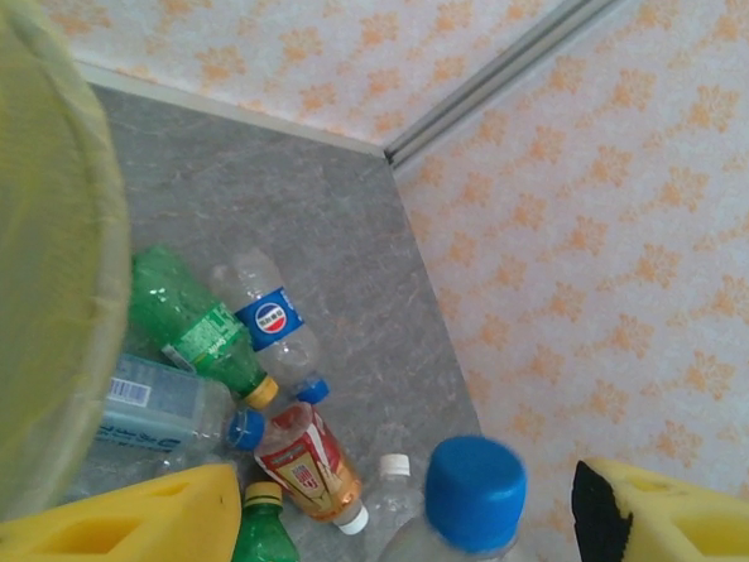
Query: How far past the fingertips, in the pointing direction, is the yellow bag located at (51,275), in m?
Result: ~0.066m
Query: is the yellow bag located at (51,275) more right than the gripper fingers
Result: nope
